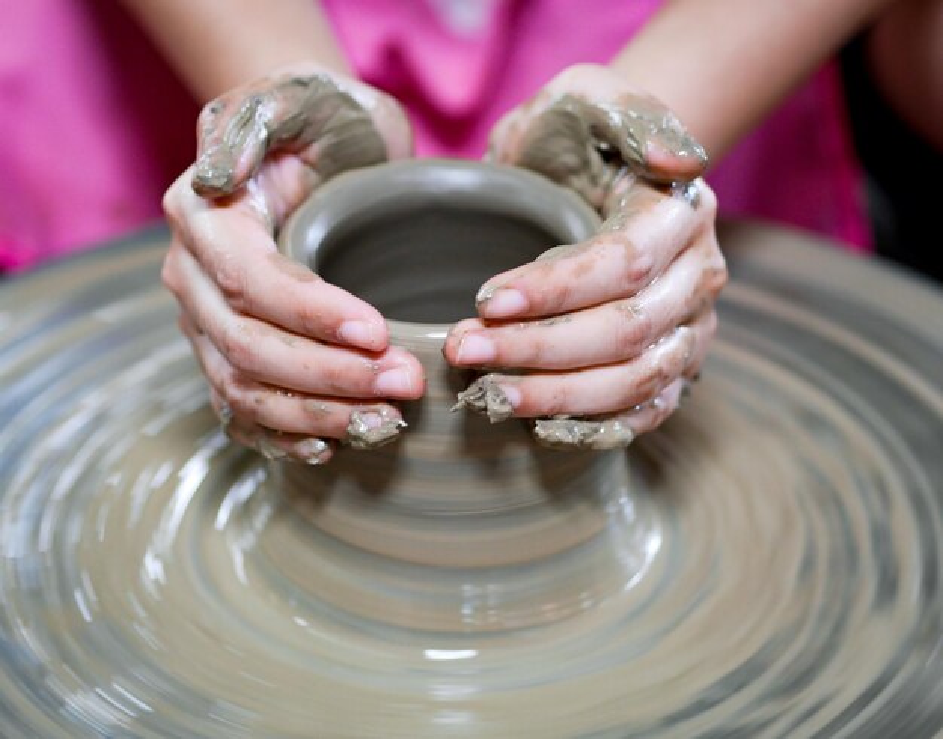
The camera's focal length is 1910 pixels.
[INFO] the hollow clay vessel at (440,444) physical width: 10.4 centimetres.
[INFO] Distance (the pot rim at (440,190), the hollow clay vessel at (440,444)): 9.5 centimetres.
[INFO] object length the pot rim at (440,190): 9.4 centimetres.
